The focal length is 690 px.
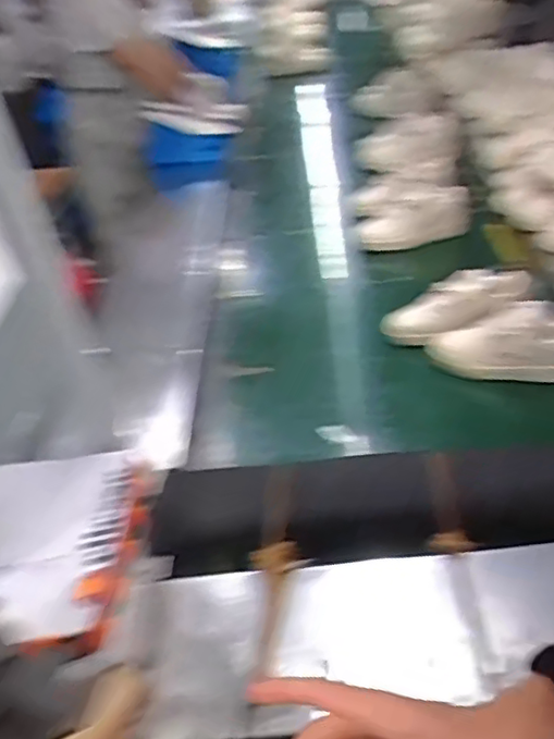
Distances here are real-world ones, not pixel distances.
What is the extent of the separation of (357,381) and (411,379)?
0.102 m

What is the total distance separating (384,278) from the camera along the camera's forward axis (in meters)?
1.661

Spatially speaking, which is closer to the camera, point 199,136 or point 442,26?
point 199,136

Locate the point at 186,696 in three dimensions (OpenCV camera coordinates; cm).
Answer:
(-10.9, 39.1, 79.8)

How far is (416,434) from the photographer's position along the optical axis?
122.5cm

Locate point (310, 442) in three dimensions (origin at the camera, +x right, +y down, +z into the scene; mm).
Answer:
(59, 126, 1175)

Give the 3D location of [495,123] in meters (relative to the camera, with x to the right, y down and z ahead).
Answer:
(0.543, -0.603, 1.752)

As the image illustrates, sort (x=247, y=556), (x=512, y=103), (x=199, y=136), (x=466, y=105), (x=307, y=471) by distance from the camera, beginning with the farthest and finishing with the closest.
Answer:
(x=199, y=136), (x=466, y=105), (x=512, y=103), (x=307, y=471), (x=247, y=556)

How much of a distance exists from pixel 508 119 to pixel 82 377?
1202 millimetres

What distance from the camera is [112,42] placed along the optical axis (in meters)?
2.114

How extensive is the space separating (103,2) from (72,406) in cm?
145.5

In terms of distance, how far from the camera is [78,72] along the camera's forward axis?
2291 mm

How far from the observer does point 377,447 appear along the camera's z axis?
1201mm

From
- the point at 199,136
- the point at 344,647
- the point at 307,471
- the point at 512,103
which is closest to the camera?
the point at 344,647

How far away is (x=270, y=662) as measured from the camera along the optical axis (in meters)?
0.806

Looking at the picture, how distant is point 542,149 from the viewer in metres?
1.463

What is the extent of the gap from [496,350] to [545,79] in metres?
0.746

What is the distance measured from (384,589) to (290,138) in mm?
1829

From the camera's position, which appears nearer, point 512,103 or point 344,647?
point 344,647

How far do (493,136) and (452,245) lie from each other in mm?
355

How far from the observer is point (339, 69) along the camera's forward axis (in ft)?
8.919

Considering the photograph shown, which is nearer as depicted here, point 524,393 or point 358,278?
point 524,393

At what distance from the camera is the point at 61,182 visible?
259.6cm
